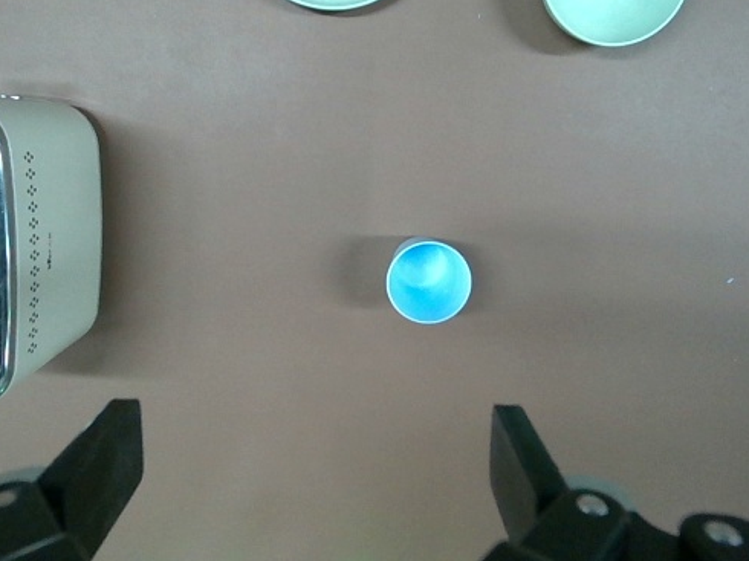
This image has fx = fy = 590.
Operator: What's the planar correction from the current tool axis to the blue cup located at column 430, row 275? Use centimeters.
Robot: Move the gripper 8.6 cm right and 4.0 cm down.
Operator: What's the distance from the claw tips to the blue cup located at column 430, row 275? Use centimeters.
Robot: 44.9 cm away.
